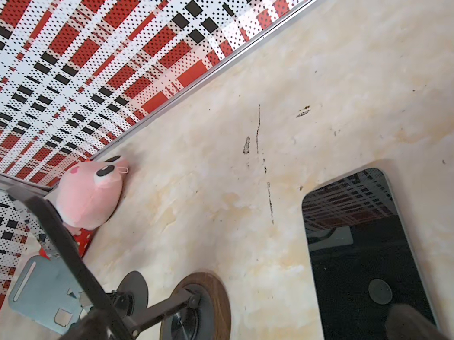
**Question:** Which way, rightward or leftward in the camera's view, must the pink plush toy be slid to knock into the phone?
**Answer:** Rightward.

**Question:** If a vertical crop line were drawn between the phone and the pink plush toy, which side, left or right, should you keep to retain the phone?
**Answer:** Right.

